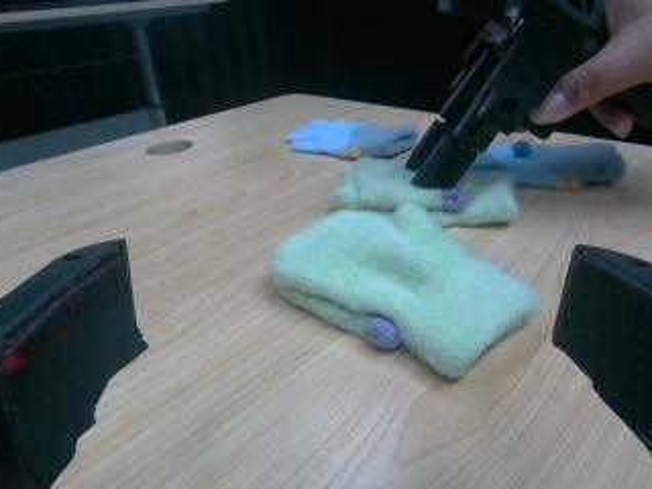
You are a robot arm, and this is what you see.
Depth ordering question: point (x=461, y=369) in front of point (x=451, y=143) relative to the camera? yes
What's the depth to point (x=512, y=402)? Tell me briefly. Point (x=512, y=402) sits about 162mm away.
depth from camera for point (x=15, y=247)
Tell me briefly. Looks like 285mm.
